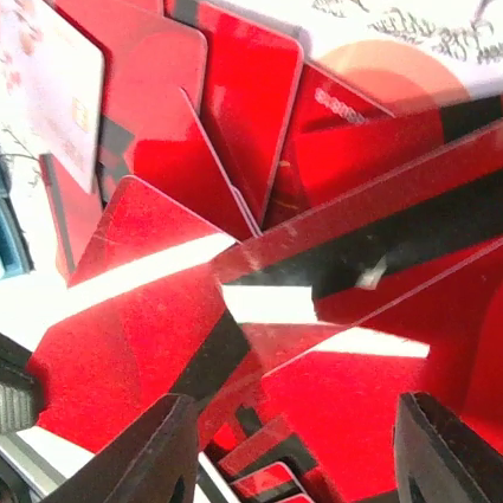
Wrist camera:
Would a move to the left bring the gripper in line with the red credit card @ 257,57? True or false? true
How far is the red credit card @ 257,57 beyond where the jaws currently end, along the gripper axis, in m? Still 0.054 meters.
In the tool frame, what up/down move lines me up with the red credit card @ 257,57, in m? Move 0.059 meters up.
